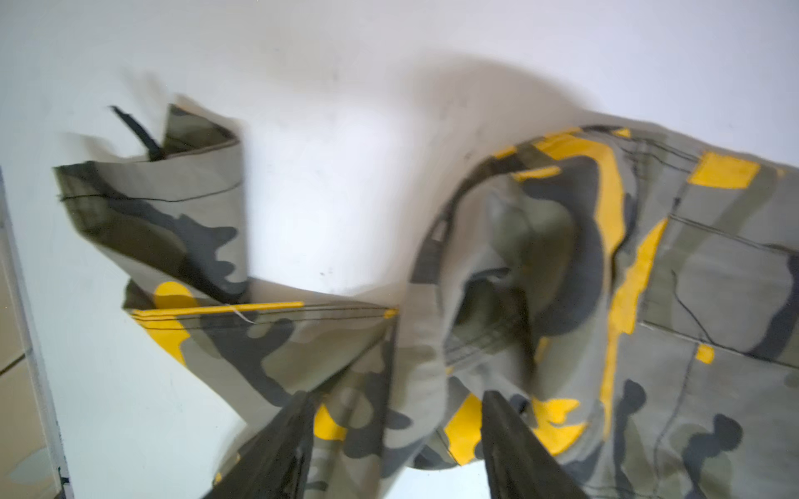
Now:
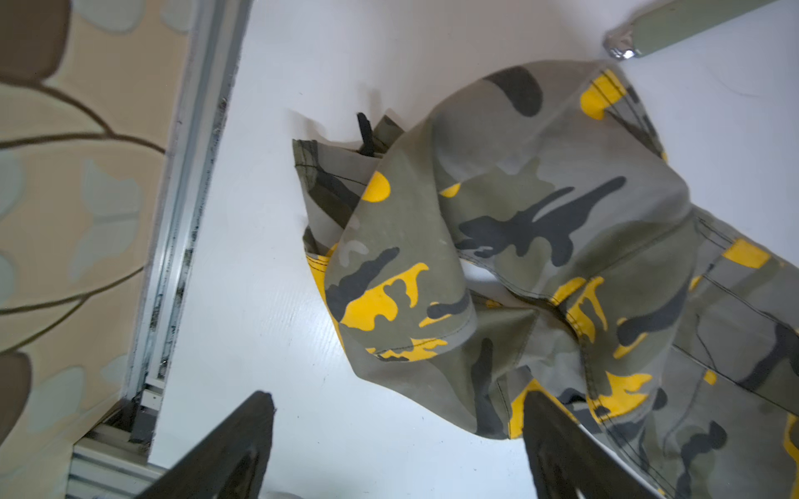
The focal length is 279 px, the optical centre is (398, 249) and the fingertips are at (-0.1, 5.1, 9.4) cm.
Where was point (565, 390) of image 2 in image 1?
[513, 397]
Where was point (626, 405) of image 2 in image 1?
[559, 441]
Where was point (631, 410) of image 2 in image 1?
[569, 446]
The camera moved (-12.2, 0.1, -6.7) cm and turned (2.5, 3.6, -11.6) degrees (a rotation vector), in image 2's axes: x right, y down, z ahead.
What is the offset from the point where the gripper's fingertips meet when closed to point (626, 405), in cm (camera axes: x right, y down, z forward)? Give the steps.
Same point in image 1: (559, 441)
Lens distortion: small
With the camera's turn undone = (559, 441) rotated by (-2.5, -3.6, 11.6) degrees = (499, 481)
Shift in x = 499 − 626 = -127 px
Pixels from centre = 499 − 398 = 101 px
Depth = (focal length × move right − pixels from centre × move ahead) ÷ shift = (279 × (-12.2) − 101 × (-6.7)) ÷ (-127) = (-3403.8 − (-676.7)) ÷ (-127) = -2727.1 ÷ (-127) = 21.5 cm
Right of the camera ≈ 17.7 cm
Down from the camera ≈ 11.3 cm
Offset = (right, down, depth) − fingertips = (17.7, 11.3, 21.5) − (-0.1, 5.1, 9.4) = (17.8, 6.2, 12.1) cm
Would the fingertips close on that exact spot? no
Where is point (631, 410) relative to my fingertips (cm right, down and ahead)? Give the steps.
Same point in image 1: (569, 446)
Lens distortion: small
With the camera's turn undone = (569, 446) rotated by (-2.5, -3.6, 11.6) degrees = (508, 487)
Shift in x = 508 − 631 = -123 px
Pixels from centre = 508 − 398 = 110 px
Depth = (focal length × move right − pixels from centre × move ahead) ÷ shift = (279 × (-12.2) − 110 × (-6.7)) ÷ (-123) = (-3403.8 − (-737)) ÷ (-123) = -2666.8 ÷ (-123) = 21.7 cm
Right of the camera ≈ 18.2 cm
Down from the camera ≈ 11.8 cm
Offset = (right, down, depth) − fingertips = (18.2, 11.8, 21.7) − (-0.1, 5.1, 9.4) = (18.3, 6.7, 12.3) cm
Would the fingertips close on that exact spot? no
